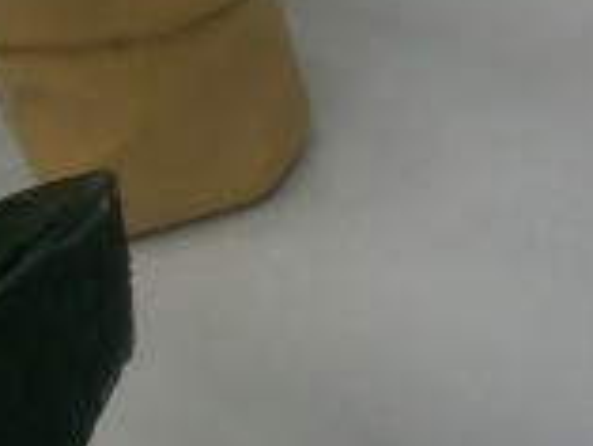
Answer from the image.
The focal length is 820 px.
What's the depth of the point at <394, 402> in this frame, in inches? around 6.6 inches
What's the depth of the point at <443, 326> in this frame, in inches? around 7.0 inches
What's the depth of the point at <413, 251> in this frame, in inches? around 7.7 inches
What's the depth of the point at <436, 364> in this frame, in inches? around 6.8 inches
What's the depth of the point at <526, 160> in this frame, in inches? around 8.3 inches
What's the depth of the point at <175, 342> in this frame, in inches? around 7.4 inches
